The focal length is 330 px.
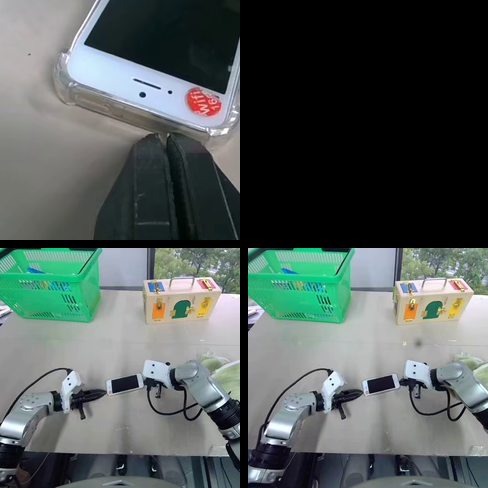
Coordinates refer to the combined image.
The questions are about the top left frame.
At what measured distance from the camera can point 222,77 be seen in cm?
11.2

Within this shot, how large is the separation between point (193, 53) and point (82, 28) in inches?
1.56

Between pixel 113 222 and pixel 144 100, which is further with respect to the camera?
pixel 144 100

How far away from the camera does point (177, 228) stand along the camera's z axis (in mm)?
59

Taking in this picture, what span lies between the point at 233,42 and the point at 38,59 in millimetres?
71

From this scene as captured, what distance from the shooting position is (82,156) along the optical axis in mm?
104

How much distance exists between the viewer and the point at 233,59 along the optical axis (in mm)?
116

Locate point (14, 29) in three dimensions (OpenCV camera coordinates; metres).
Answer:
(-0.039, -0.033, 0.124)

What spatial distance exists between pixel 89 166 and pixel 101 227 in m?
0.042

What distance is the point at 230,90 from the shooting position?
110 millimetres

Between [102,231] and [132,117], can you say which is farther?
[132,117]

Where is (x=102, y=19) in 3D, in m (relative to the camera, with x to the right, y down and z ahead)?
(-0.006, -0.035, 0.117)

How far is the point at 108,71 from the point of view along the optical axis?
108 mm

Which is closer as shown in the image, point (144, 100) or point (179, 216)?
point (179, 216)

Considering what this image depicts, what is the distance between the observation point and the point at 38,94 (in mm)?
113

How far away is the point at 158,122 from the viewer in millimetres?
107
